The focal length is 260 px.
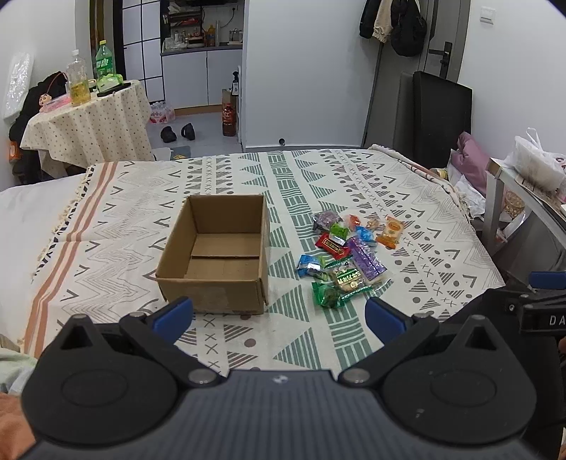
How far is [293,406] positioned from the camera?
1.95 inches

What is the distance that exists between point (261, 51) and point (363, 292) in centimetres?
158.4

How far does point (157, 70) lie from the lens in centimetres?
251.9

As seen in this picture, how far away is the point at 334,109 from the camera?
5.676 feet

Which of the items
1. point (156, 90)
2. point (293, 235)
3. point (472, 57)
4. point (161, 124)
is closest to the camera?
point (293, 235)

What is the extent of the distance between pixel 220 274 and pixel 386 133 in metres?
1.616

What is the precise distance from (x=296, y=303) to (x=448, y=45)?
1422 mm

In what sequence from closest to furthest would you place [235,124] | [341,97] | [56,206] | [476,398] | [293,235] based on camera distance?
[476,398]
[293,235]
[56,206]
[341,97]
[235,124]

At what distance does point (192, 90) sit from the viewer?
2446 millimetres

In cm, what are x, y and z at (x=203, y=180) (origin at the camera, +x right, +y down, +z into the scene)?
(-22.2, -16.3, 74.1)

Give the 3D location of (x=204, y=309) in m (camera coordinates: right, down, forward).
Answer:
(-0.116, 0.113, 0.386)

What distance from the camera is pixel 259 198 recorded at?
19.08 inches

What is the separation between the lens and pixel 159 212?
2.018ft

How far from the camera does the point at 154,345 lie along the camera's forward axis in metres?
0.070

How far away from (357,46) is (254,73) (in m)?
0.743

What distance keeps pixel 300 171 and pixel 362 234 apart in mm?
335

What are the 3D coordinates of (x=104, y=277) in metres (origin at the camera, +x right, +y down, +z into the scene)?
(-0.356, 0.084, 0.446)

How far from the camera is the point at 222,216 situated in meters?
0.513

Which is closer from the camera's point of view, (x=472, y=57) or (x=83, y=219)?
(x=83, y=219)

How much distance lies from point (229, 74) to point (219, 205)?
8.420 feet

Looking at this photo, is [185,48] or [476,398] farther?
[185,48]

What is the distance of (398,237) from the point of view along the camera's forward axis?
578 mm
